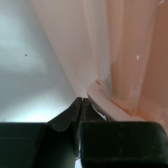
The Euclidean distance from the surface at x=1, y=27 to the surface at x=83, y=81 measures 127 mm.
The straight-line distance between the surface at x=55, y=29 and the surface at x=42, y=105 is 112 mm.
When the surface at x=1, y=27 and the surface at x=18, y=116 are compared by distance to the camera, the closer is the surface at x=1, y=27.
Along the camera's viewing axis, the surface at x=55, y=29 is 154 mm out.
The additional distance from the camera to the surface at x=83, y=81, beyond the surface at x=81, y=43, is 46 mm.
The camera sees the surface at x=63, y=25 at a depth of 154 mm.
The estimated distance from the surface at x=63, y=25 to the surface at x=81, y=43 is 30 mm.
